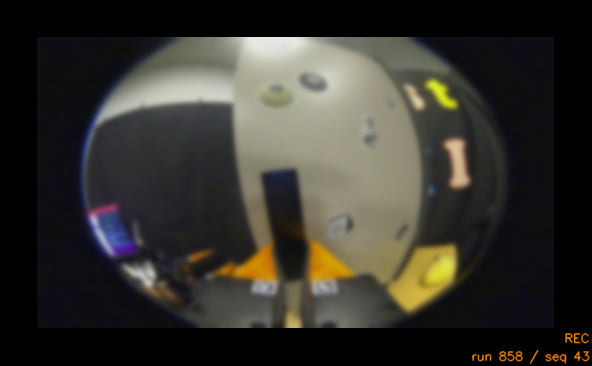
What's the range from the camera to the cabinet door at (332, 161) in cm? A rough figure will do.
It's about 16cm away.

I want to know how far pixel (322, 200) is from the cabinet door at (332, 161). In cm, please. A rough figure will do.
~5cm

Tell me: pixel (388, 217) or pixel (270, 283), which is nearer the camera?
pixel (270, 283)

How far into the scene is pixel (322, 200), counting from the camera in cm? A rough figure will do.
Looks like 16cm.

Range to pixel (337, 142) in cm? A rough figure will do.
Around 17cm.

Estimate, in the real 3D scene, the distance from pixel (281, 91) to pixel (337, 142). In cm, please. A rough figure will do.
About 10cm.

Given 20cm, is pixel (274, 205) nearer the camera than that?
Yes

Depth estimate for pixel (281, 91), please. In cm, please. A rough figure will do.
About 14cm.

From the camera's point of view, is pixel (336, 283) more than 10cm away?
No

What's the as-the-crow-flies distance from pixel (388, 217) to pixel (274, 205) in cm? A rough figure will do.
20cm or so.

